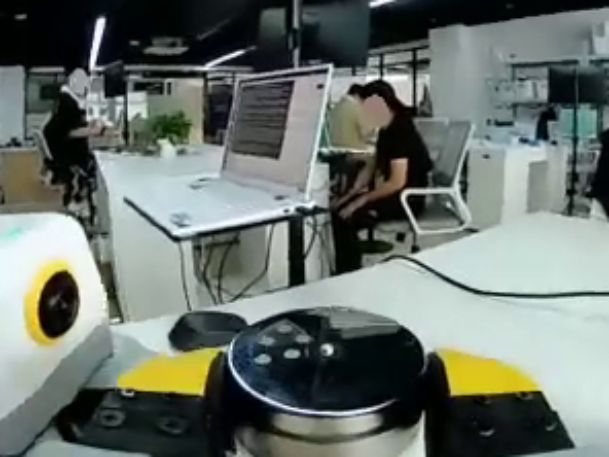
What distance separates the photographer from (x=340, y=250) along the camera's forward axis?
2.366m

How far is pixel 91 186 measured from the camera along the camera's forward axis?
11.400 feet

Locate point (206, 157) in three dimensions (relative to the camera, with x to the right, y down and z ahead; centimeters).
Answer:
(-64.4, -45.4, 277.0)

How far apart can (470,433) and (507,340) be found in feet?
1.562

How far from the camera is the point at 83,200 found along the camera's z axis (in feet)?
11.584

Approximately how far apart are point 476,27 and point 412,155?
443.2 cm

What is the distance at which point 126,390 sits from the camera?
8.3cm

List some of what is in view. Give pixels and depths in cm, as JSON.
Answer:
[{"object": "black-topped cap", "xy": [328, 367], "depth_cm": 11.0}]

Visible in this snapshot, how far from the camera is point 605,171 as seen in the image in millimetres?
1000

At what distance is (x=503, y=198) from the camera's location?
3169 millimetres

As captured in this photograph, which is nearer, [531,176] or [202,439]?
[202,439]

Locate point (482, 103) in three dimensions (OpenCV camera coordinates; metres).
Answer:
(2.325, -1.574, 5.147)

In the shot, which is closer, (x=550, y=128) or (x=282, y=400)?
(x=282, y=400)

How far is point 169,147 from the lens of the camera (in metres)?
2.951

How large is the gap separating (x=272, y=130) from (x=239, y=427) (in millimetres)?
774

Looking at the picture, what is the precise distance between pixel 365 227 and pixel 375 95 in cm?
69.6

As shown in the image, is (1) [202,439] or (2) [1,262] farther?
(2) [1,262]

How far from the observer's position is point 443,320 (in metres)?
0.557
